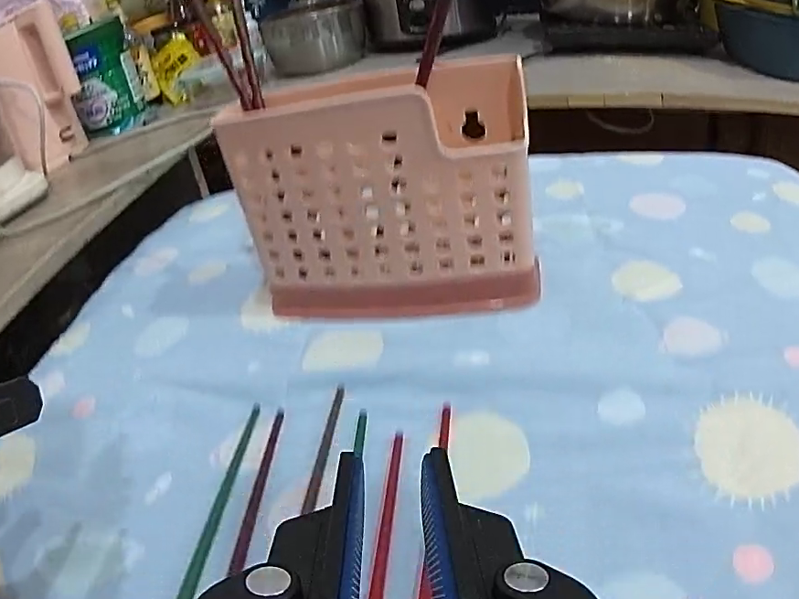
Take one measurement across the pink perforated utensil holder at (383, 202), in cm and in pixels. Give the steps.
Real span: about 16.1 cm
Edge pixels: (364, 73), (394, 316)
Span in the image = sqrt((394 - 364)^2 + (316 - 73)^2) = 245 px
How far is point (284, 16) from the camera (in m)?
0.86
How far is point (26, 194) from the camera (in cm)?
56.2
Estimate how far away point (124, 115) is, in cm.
83.2
